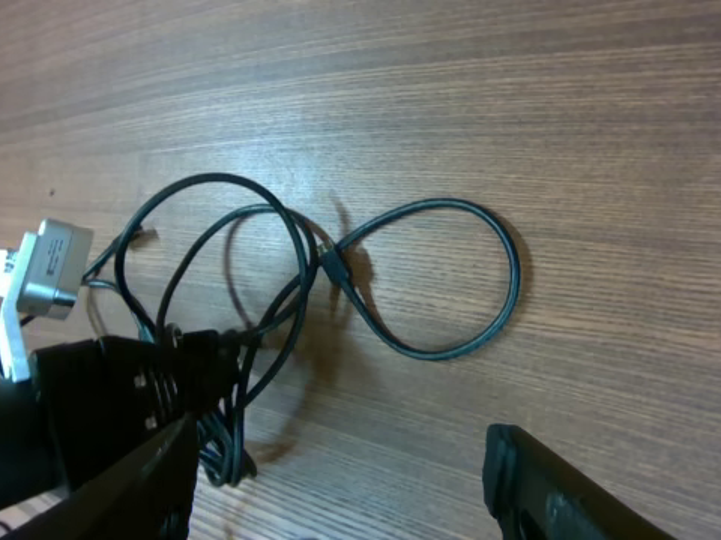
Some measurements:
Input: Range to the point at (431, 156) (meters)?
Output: 0.292
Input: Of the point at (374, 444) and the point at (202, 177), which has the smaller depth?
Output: point at (374, 444)
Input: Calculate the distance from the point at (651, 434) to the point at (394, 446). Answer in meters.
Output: 0.134
